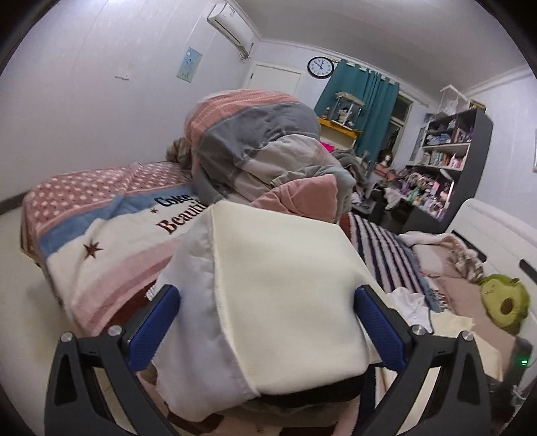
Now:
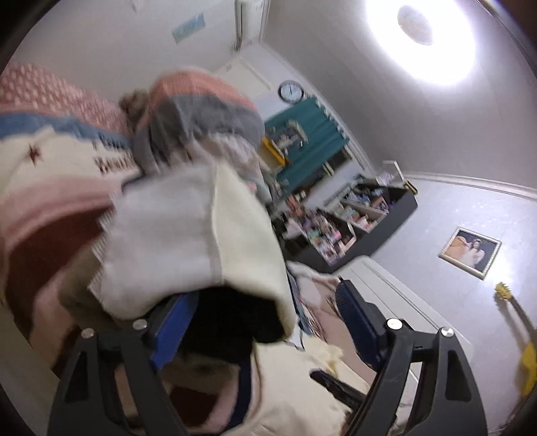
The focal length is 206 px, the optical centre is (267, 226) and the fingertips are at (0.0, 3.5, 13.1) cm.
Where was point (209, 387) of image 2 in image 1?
[323, 422]
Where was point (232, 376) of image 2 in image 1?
[349, 404]
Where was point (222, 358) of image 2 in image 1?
[325, 401]
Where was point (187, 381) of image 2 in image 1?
[298, 422]
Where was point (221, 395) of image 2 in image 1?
[338, 423]
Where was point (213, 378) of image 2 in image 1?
[325, 414]
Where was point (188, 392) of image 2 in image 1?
[300, 429]
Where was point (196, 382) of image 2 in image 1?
[308, 421]
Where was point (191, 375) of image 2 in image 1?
[301, 416]
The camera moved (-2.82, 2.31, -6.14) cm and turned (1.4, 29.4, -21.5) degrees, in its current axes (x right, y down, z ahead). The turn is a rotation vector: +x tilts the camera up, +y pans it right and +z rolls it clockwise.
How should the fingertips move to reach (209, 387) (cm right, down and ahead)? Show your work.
Match in image 1: (323, 422)
Lens distortion: too large to triangulate
Depth by eye ~ 20.4 cm
Right of the camera ~ -7.7 cm
Down from the camera ~ 21.4 cm
From the fingertips = (right, down, depth) - fingertips = (-7.7, 21.4, 20.4) - (0.0, 3.5, 13.1) = (-7.7, 17.9, 7.3) cm
Is that point where the fingertips would close? no
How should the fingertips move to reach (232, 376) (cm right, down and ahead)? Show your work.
Match in image 1: (349, 404)
Lens distortion: too large to triangulate
Depth by eye ~ 24.1 cm
Right of the camera ~ -5.2 cm
Down from the camera ~ 21.9 cm
From the fingertips = (right, down, depth) - fingertips = (-5.2, 21.9, 24.1) - (0.0, 3.5, 13.1) = (-5.2, 18.4, 11.0) cm
Is that point where the fingertips would close? no
